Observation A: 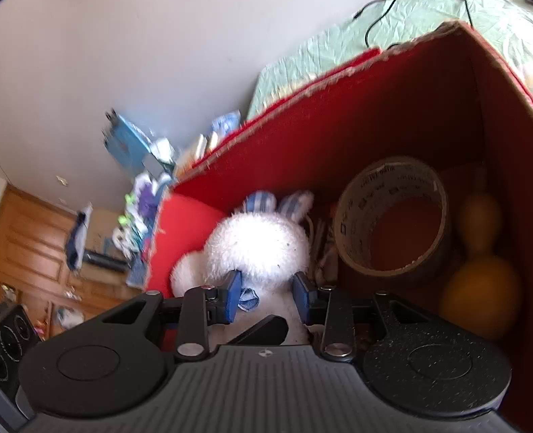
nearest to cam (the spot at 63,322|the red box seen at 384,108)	The red box seen at 384,108.
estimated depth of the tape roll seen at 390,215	7.7 inches.
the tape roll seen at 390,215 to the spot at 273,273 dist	4.9 inches.
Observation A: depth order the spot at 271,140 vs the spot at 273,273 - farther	The spot at 271,140.
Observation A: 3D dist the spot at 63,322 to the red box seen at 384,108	108.9 inches.
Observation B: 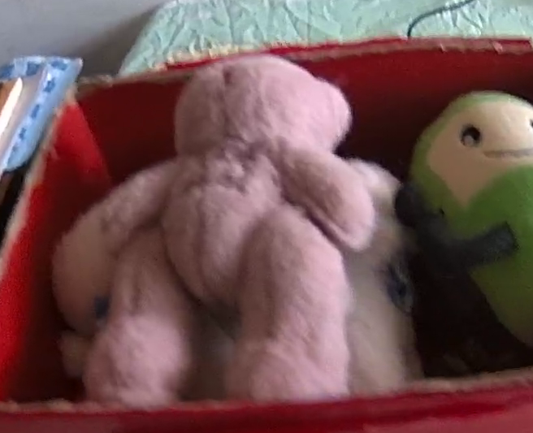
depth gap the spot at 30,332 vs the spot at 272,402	2.5 inches.
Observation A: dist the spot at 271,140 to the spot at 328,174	2.2 inches.
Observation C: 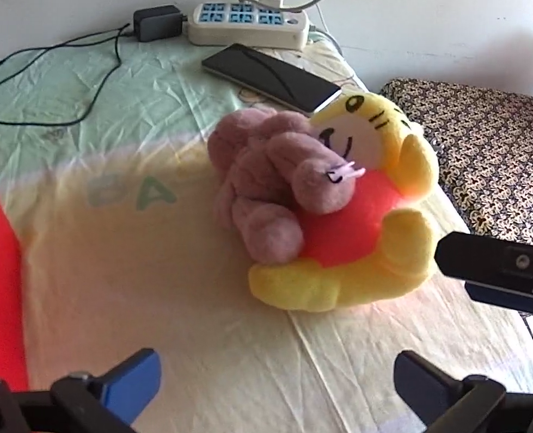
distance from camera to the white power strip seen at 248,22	19.7 inches.
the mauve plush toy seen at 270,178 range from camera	10.6 inches.
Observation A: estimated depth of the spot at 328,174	7.8 inches.
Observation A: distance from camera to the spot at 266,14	14.9 inches.
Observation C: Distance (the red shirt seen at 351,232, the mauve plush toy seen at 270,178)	2.6 inches.
